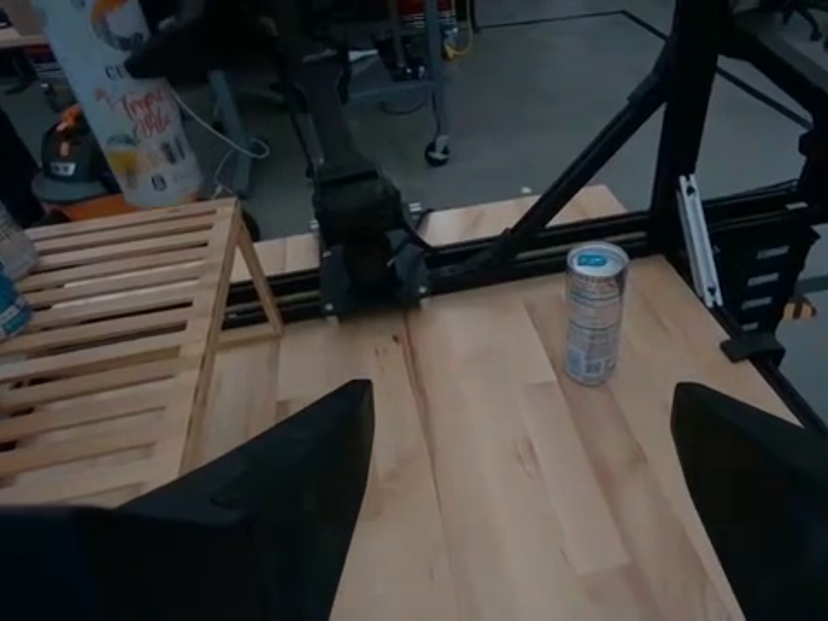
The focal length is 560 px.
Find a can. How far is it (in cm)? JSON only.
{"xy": [595, 259], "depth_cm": 48.2}
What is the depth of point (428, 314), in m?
0.65
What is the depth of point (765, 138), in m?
2.86
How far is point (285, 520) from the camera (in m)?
0.07
